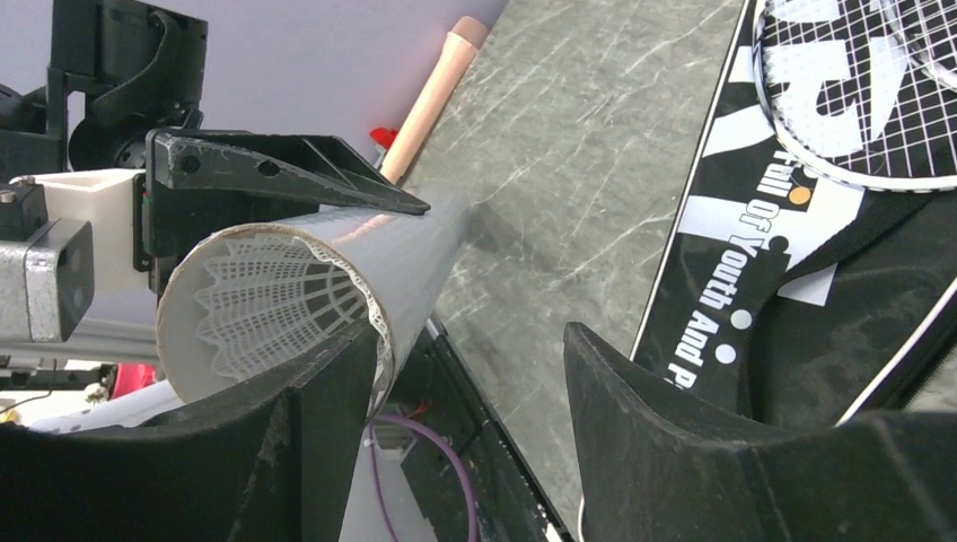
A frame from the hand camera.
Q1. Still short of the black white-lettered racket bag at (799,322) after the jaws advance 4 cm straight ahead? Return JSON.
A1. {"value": true}

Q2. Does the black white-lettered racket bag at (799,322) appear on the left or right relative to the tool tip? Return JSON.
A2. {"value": "right"}

